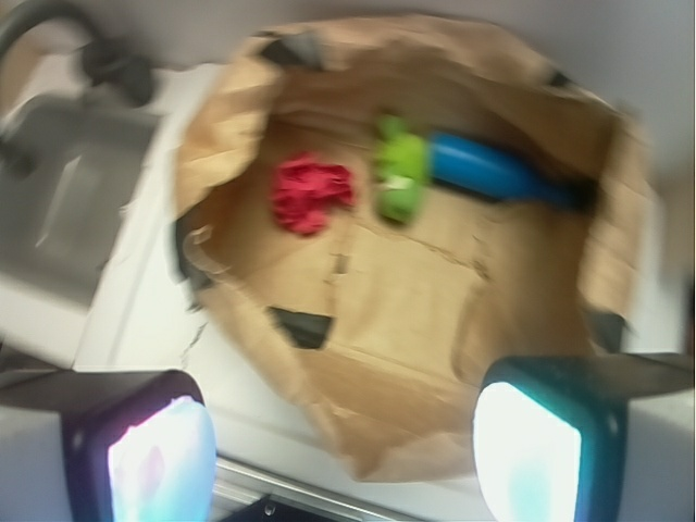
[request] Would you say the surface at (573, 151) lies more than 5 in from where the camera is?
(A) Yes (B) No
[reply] A
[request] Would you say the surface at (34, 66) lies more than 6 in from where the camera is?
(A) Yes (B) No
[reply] A
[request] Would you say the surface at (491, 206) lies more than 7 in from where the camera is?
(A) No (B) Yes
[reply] B
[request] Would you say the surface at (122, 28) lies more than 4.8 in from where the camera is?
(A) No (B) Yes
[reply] B
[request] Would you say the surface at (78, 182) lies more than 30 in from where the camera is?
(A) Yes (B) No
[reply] B
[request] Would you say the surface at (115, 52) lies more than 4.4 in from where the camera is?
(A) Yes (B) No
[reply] A
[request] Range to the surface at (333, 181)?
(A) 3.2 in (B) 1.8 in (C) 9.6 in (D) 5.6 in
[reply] C
